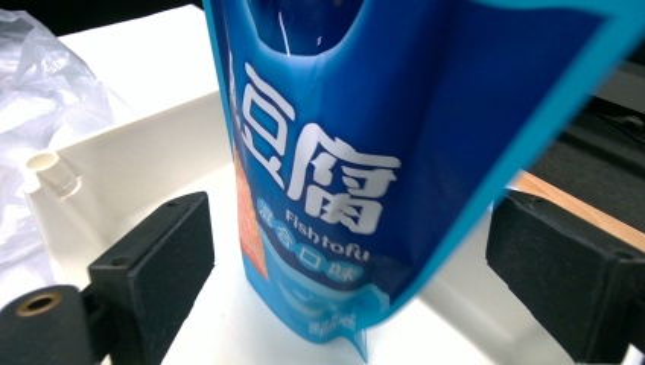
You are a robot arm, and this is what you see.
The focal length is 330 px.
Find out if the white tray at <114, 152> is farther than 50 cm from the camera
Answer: no
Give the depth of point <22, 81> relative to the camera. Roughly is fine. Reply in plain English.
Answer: The camera is separated from point <22, 81> by 28 cm.
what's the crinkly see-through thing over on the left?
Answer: a clear plastic bag
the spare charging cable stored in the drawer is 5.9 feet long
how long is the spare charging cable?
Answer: the spare charging cable is 5.9 feet long.
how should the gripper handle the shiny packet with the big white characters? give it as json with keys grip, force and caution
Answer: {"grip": "pinch it from both sides around the middle", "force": "gentle", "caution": "the packaging is flexible, so don't squeeze hard enough to crush what's inside"}
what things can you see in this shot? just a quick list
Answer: blue pouch, white tray, clear plastic bag, black gripper fingers
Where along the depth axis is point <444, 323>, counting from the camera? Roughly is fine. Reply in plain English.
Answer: The range from the camera to point <444, 323> is 23 cm.
